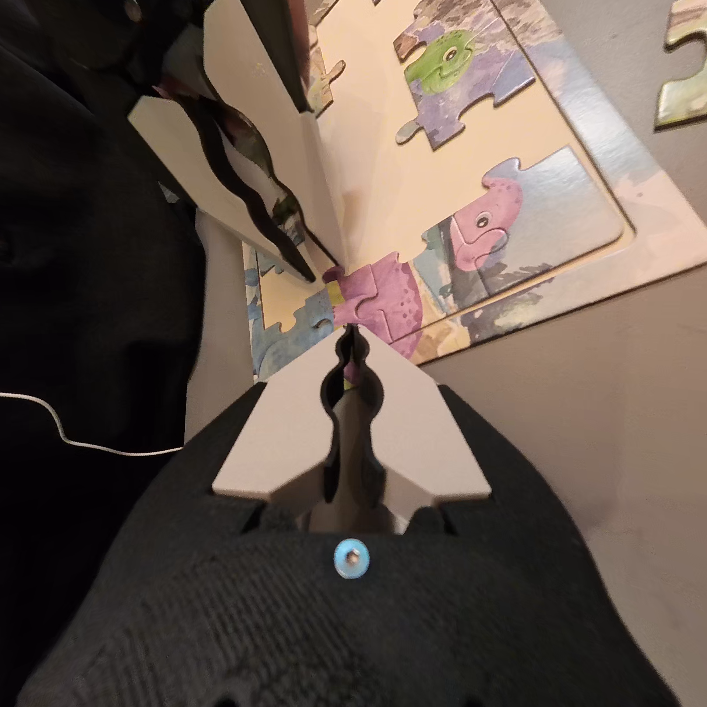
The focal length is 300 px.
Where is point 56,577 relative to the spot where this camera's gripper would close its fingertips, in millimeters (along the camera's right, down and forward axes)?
(-201, 166, 48)

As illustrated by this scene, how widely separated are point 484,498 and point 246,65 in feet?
0.528

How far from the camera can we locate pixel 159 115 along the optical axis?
0.124m

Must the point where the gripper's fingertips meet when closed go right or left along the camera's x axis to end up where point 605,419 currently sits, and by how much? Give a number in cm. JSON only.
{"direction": "right", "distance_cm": 8.3}

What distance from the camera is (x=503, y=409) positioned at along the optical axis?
11.5cm

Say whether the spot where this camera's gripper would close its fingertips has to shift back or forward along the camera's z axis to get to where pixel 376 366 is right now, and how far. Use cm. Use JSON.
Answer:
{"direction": "back", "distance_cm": 5.0}

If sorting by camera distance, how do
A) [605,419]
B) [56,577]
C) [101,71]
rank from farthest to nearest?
[56,577]
[101,71]
[605,419]

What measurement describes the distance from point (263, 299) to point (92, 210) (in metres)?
0.167

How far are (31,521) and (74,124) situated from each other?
0.986ft

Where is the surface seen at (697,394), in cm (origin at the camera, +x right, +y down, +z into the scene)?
(10.0, 1.2, 8.6)

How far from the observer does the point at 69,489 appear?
21.4 centimetres

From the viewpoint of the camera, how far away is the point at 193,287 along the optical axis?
0.867 feet

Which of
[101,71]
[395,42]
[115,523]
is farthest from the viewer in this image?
[115,523]

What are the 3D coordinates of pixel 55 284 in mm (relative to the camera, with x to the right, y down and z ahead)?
(-219, -51, 218)

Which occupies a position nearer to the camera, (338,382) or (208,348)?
(338,382)

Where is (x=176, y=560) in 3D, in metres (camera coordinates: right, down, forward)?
(-0.032, 0.037, 0.053)

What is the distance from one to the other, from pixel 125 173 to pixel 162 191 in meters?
0.042

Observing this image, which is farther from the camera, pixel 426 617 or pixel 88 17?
pixel 88 17

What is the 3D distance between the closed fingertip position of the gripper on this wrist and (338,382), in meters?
0.054

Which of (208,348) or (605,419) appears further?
(208,348)

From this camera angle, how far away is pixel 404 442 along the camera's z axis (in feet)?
0.247

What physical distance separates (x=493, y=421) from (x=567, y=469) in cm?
2.7

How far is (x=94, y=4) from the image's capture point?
10.5cm

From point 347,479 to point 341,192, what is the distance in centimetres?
16.9

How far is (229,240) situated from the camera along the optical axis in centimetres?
25.7

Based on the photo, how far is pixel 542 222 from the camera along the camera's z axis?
0.385 feet

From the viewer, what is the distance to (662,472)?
87 millimetres
